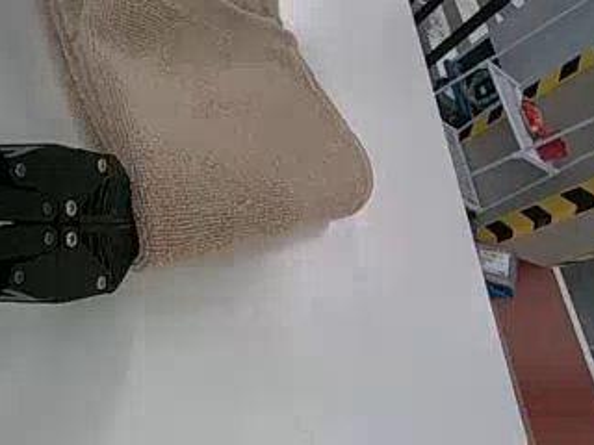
**Question:** closer to camera: the spot at x=364, y=275 or the spot at x=260, y=401?
1. the spot at x=364, y=275
2. the spot at x=260, y=401
**Answer:** 2

**Question:** How far is the spot at x=405, y=327 to the spot at x=149, y=271?
1. 0.093 metres
2. 0.200 metres
3. 0.137 metres
**Answer:** 2

**Question:** Say how far the spot at x=496, y=108 is from the spot at x=498, y=303.
1. 0.751 metres
2. 1.066 metres
3. 1.513 metres
4. 0.529 metres
**Answer:** 2

